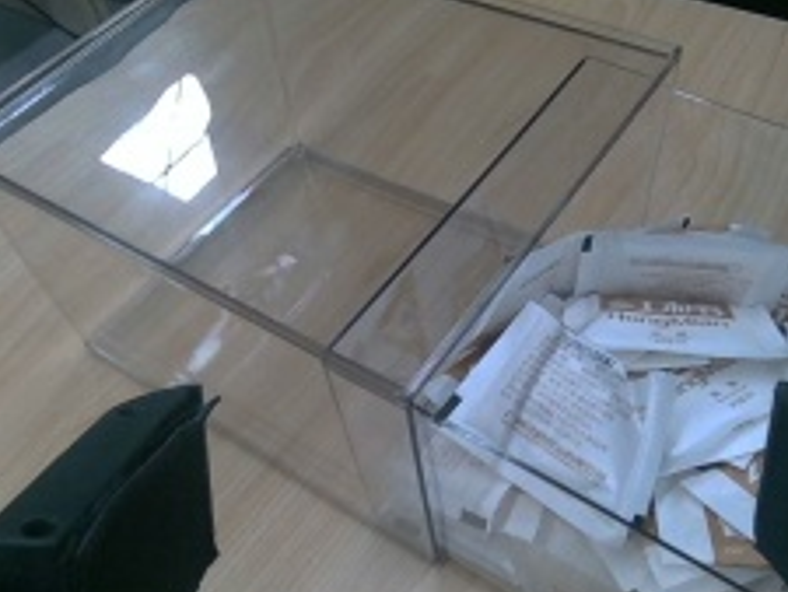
Query: What does the white printed packet at 548,408 measure across?
A. 2cm
B. 4cm
Result: B
Query: Before I go further, how long is the white printed packet at 548,408?
A. 6cm
B. 3cm
Result: A
Query: Depth of the box at 295,166 from the viewer?
A. 67cm
B. 39cm
C. 13cm
D. 23cm
Result: B
